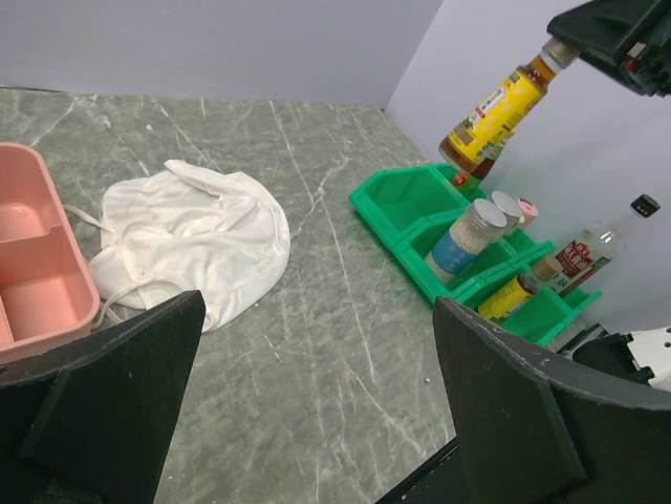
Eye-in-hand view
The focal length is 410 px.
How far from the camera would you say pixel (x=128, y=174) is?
approx. 22.3 in
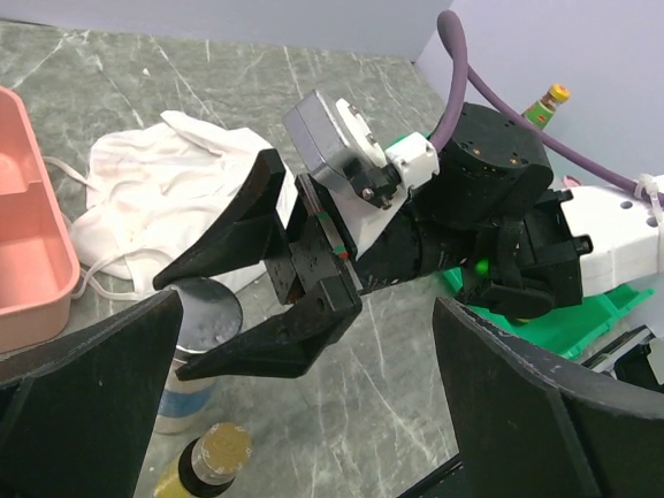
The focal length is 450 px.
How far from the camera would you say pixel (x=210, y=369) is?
approx. 10.1 in
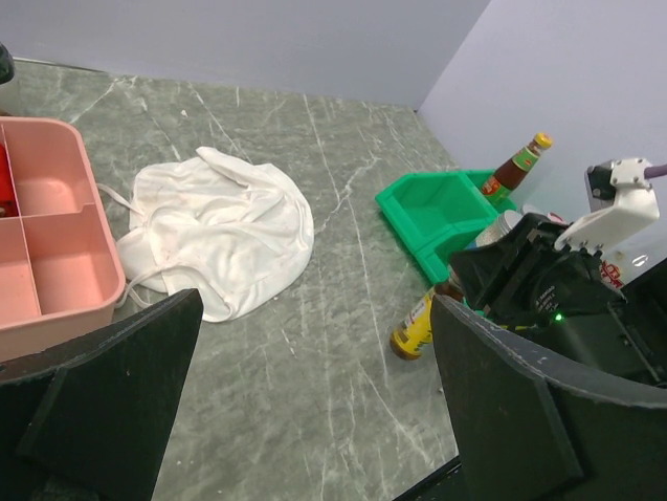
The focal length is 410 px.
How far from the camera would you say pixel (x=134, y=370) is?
approx. 3.9 in
